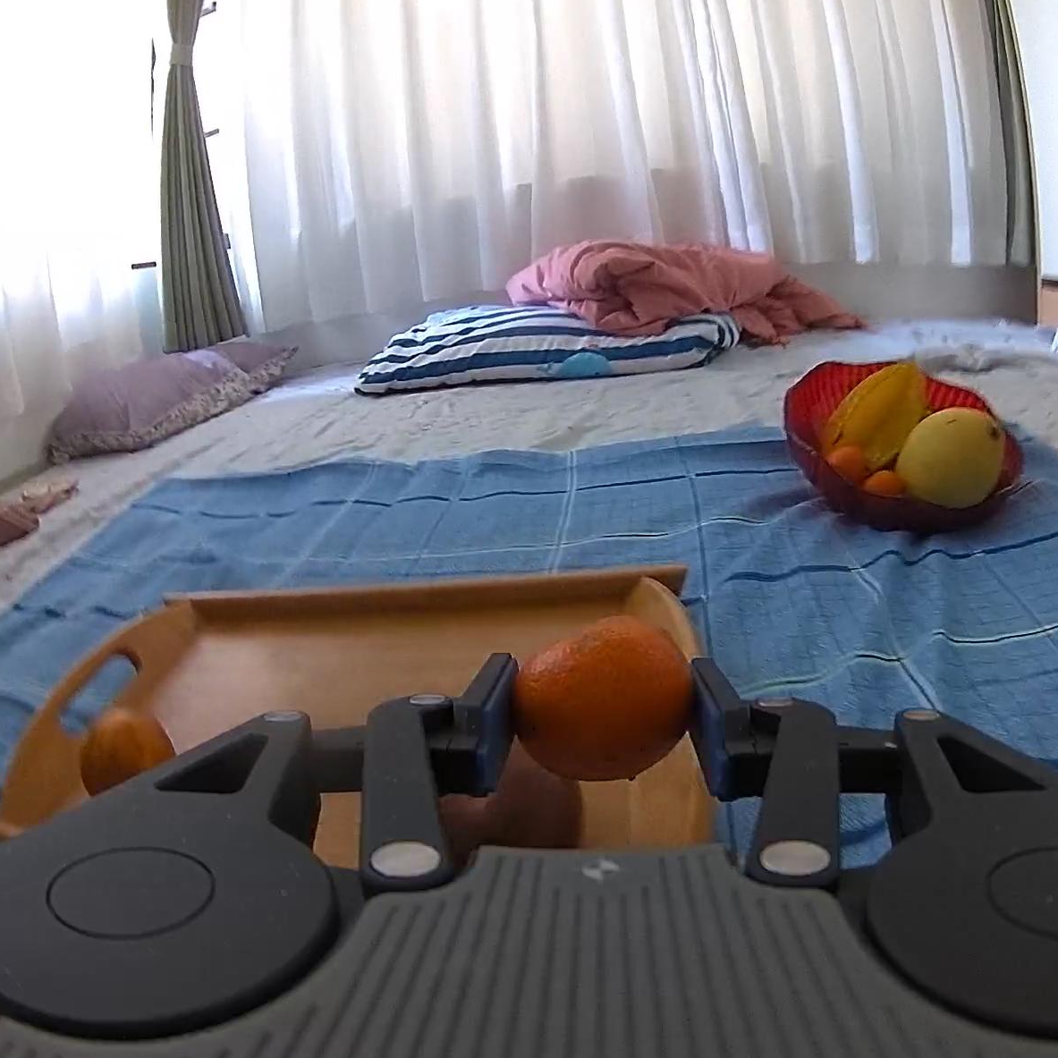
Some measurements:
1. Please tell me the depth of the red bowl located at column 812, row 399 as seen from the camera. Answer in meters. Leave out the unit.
0.58
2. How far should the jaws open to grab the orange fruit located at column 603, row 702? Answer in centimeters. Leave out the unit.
3
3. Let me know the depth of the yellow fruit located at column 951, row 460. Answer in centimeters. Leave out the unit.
45
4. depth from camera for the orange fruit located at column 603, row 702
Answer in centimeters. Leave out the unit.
11
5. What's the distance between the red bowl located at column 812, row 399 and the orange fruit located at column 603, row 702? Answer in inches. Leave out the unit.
20
